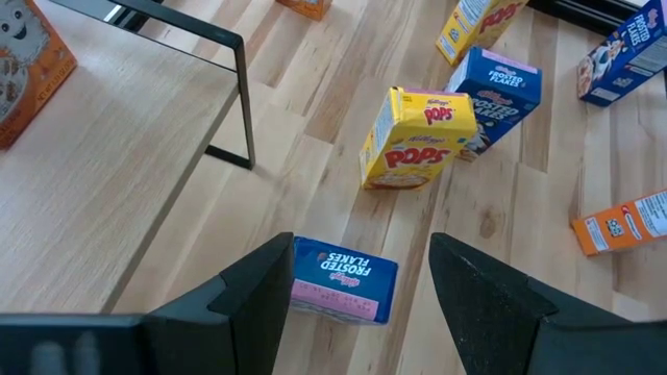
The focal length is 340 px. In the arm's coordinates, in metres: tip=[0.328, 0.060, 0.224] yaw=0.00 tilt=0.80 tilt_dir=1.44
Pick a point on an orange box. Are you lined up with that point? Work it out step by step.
Orange box: at (623, 227)
Spot straight below the gripper: (328, 296)
Error right in the image ≈ 0.310 m
Error up in the image ≈ 0.083 m
Image right, in the arm's axes = (cos(yaw), sin(yaw)) = (cos(0.00), sin(0.00)) = (1.000, 0.000)
Image up, in the arm's axes = (-sin(yaw), cos(yaw)) = (0.000, 1.000)
Move = error right × image right + error up × image up = 0.310 × (1.000, 0.000) + 0.083 × (0.000, 1.000) = (0.310, 0.083) m
New position = tip + move = (0.328, 0.060) + (0.310, 0.083) = (0.638, 0.143) m
Length of the move = √(0.310² + 0.083²) = 0.321 m
Lined up (within 0.02 m)? 0.321 ≥ 0.02, so no
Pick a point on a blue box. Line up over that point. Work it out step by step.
Blue box: at (501, 82)
Spot straight below the gripper: (328, 296)
Error right in the image ≈ 0.155 m
Error up in the image ≈ 0.189 m
Image right, in the arm's axes = (cos(yaw), sin(yaw)) = (cos(0.00), sin(0.00)) = (1.000, 0.000)
Image up, in the arm's axes = (-sin(yaw), cos(yaw)) = (0.000, 1.000)
Move = error right × image right + error up × image up = 0.155 × (1.000, 0.000) + 0.189 × (0.000, 1.000) = (0.155, 0.189) m
New position = tip + move = (0.328, 0.060) + (0.155, 0.189) = (0.483, 0.249) m
Length of the move = √(0.155² + 0.189²) = 0.244 m
Lined up to begin with (within 0.02 m)? 0.244 ≥ 0.02, so no
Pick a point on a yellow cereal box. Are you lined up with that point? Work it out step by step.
Yellow cereal box: at (424, 128)
Spot straight below the gripper: (328, 296)
Error right in the image ≈ 0.078 m
Error up in the image ≈ 0.135 m
Image right, in the arm's axes = (cos(yaw), sin(yaw)) = (cos(0.00), sin(0.00)) = (1.000, 0.000)
Image up, in the arm's axes = (-sin(yaw), cos(yaw)) = (0.000, 1.000)
Move = error right × image right + error up × image up = 0.078 × (1.000, 0.000) + 0.135 × (0.000, 1.000) = (0.078, 0.135) m
New position = tip + move = (0.328, 0.060) + (0.078, 0.135) = (0.406, 0.195) m
Length of the move = √(0.078² + 0.135²) = 0.156 m
Lined up (within 0.02 m)? 0.156 ≥ 0.02, so no
